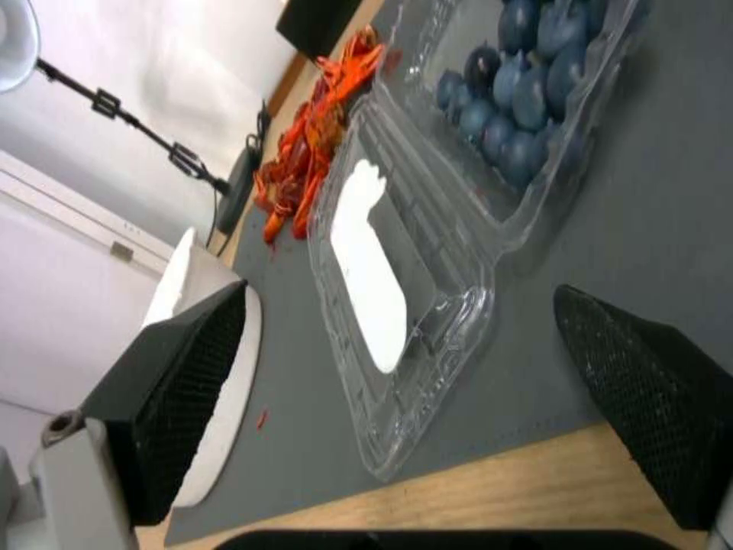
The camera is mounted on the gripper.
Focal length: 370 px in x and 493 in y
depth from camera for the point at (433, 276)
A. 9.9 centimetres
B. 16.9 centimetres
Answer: B
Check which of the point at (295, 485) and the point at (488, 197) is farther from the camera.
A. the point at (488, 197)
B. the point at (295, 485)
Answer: B
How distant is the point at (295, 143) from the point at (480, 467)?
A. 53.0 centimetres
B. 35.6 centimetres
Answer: B
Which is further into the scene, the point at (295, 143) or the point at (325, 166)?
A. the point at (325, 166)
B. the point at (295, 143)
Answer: B
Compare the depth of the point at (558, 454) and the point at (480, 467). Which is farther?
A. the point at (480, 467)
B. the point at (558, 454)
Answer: A
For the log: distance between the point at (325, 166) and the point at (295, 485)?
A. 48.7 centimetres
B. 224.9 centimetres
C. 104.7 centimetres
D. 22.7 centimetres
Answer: D
